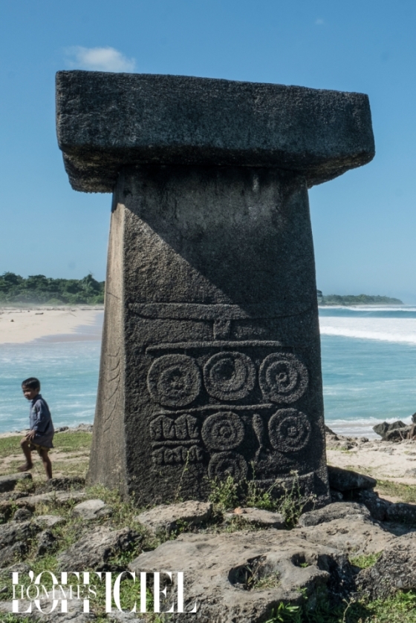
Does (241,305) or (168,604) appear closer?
(168,604)

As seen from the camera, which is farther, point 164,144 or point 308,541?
point 164,144

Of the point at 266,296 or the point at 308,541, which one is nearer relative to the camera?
the point at 308,541

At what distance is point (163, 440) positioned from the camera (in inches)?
142

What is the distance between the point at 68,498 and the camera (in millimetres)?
3680

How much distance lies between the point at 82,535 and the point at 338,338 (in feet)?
104

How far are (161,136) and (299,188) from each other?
994 millimetres

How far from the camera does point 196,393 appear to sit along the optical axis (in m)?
3.68

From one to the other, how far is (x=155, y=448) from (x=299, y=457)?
35.7 inches

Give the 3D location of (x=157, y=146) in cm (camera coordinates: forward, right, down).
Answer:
(351, -28, -92)

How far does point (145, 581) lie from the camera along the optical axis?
8.02 ft

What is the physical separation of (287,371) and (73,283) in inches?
2660

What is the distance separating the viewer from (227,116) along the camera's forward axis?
3.58 m

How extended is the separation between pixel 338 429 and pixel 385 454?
3.02m

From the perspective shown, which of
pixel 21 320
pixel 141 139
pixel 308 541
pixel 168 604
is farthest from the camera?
pixel 21 320

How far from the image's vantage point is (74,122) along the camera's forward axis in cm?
340

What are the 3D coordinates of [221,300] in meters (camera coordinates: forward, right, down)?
(3.77, 0.08, -0.06)

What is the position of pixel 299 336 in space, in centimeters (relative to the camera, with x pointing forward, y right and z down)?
(390, 57, 15)

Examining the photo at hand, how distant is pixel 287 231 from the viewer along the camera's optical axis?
3.93 meters

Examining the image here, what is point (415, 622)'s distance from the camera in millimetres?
2201

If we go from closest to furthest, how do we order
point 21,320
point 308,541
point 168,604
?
point 168,604
point 308,541
point 21,320

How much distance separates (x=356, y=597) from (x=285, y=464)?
143 centimetres

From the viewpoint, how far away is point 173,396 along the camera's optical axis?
11.9ft
